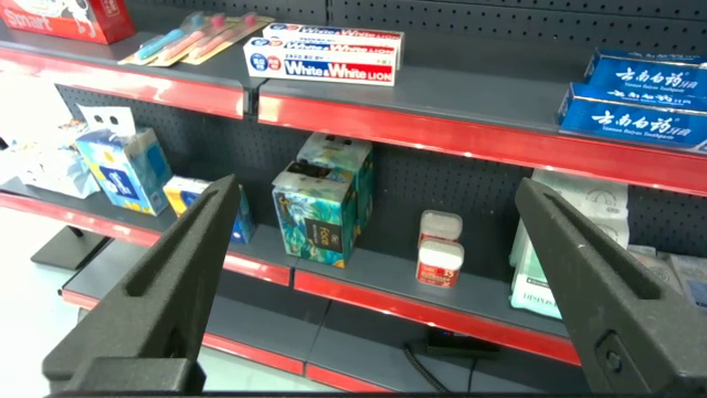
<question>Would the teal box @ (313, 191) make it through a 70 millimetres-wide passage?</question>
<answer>No</answer>
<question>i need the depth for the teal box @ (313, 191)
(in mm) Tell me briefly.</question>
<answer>About 627 millimetres.</answer>
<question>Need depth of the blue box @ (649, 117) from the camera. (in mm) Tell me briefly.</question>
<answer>I'd say 375 millimetres.</answer>
